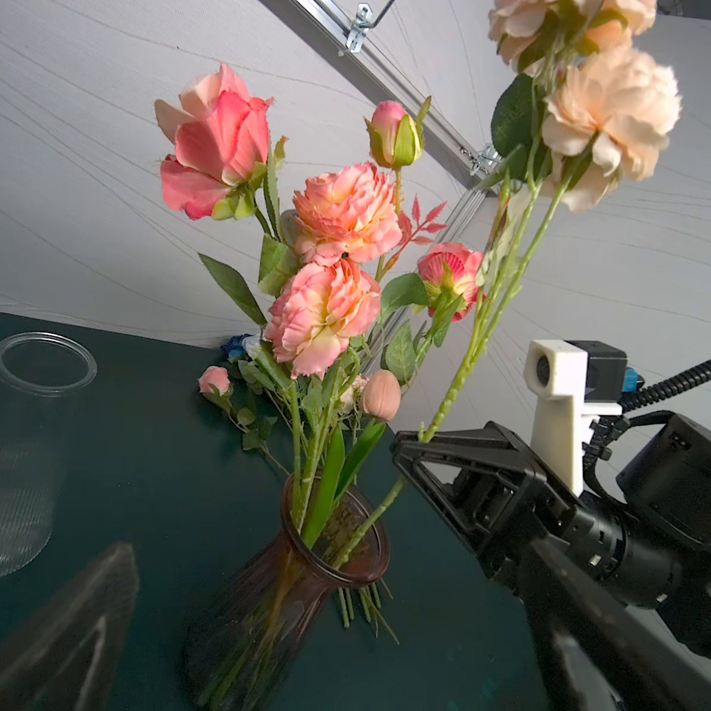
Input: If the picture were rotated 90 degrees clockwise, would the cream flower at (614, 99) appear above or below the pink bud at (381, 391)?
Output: below
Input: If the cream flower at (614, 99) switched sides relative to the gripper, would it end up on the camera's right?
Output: no
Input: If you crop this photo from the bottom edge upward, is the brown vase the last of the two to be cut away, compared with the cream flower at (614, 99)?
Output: no
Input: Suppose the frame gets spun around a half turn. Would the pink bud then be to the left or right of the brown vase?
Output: left
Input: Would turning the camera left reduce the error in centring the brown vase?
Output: yes
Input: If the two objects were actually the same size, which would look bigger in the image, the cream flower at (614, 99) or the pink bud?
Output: the cream flower
